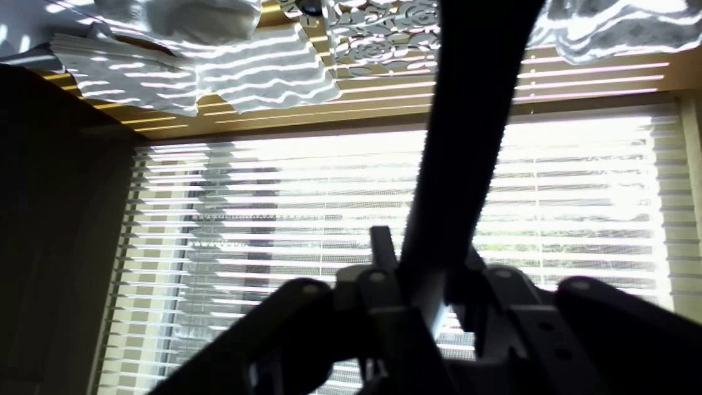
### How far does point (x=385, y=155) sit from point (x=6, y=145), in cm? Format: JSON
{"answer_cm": 85.3}

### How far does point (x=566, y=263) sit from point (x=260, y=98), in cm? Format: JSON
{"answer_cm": 47.1}

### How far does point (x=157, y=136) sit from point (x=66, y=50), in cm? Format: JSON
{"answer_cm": 31.2}

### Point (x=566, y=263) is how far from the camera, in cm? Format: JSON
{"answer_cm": 62.8}

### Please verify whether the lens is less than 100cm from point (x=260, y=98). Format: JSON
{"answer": true}

